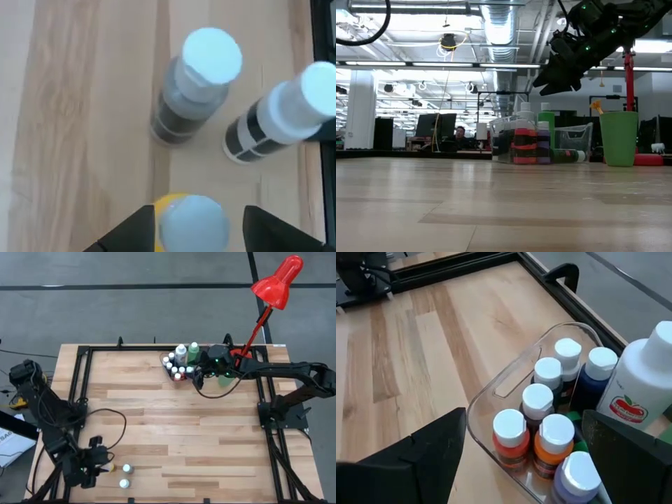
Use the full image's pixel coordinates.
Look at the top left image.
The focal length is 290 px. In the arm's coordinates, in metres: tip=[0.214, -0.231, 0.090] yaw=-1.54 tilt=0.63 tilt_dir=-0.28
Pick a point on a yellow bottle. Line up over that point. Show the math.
Yellow bottle: at (190, 232)
Where the gripper would land: (206, 217)
Offset right in the picture ≈ -0.006 m
Offset up in the picture ≈ -0.006 m
Picture right, in the arm's axes = (cos(yaw), sin(yaw)) = (cos(-1.54), sin(-1.54)) = (0.031, -1.000)
Picture up, in the arm's axes = (-sin(yaw), cos(yaw)) = (1.000, 0.031)
Move = offset right * picture right + offset up * picture up = -0.006 * (0.031, -1.000) + (-0.006) * (1.000, 0.031) = (-0.006, 0.006) m
New position = tip + move = (0.214, -0.231) + (-0.006, 0.006) = (0.208, -0.225) m
Distance to move = sqrt((-0.006)^2 + 0.006^2) = 0.008 m
Lined up before moving (within 0.02 m)? 0.008 < 0.02, so yes
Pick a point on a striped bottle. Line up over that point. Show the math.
Striped bottle: at (287, 110)
Where the gripper would land: (206, 217)
Offset right in the picture ≈ 0.051 m
Offset up in the picture ≈ 0.055 m
Picture right, in the arm's axes = (cos(yaw), sin(yaw)) = (cos(-1.54), sin(-1.54)) = (0.031, -1.000)
Picture up, in the arm's axes = (-sin(yaw), cos(yaw)) = (1.000, 0.031)
Move = offset right * picture right + offset up * picture up = 0.051 * (0.031, -1.000) + 0.055 * (1.000, 0.031) = (0.057, -0.049) m
New position = tip + move = (0.214, -0.231) + (0.057, -0.049) = (0.271, -0.280) m
Distance to move = sqrt(0.057^2 + (-0.049)^2) = 0.075 m
Lined up before moving (within 0.02 m)? 0.075 >= 0.02, so no
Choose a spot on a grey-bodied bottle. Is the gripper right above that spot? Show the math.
Grey-bodied bottle: at (194, 83)
Where the gripper would land: (206, 217)
Offset right in the picture ≈ -0.002 m
Offset up in the picture ≈ 0.058 m
Picture right, in the arm's axes = (cos(yaw), sin(yaw)) = (cos(-1.54), sin(-1.54)) = (0.031, -1.000)
Picture up, in the arm's axes = (-sin(yaw), cos(yaw)) = (1.000, 0.031)
Move = offset right * picture right + offset up * picture up = -0.002 * (0.031, -1.000) + 0.058 * (1.000, 0.031) = (0.058, 0.004) m
New position = tip + move = (0.214, -0.231) + (0.058, 0.004) = (0.272, -0.227) m
Distance to move = sqrt(0.058^2 + 0.004^2) = 0.058 m
Lined up (within 0.02 m)? 0.058 >= 0.02, so no
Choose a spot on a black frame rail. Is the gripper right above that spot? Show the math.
Black frame rail: at (331, 163)
Where the gripper would land: (206, 217)
Offset right in the picture ≈ 0.141 m
Offset up in the picture ≈ 0.054 m
Picture right, in the arm's axes = (cos(yaw), sin(yaw)) = (cos(-1.54), sin(-1.54)) = (0.031, -1.000)
Picture up, in the arm's axes = (-sin(yaw), cos(yaw)) = (1.000, 0.031)
Move = offset right * picture right + offset up * picture up = 0.141 * (0.031, -1.000) + 0.054 * (1.000, 0.031) = (0.058, -0.139) m
New position = tip + move = (0.214, -0.231) + (0.058, -0.139) = (0.272, -0.370) m
Distance to move = sqrt(0.058^2 + (-0.139)^2) = 0.151 m
Lined up (within 0.02 m)? 0.151 >= 0.02, so no
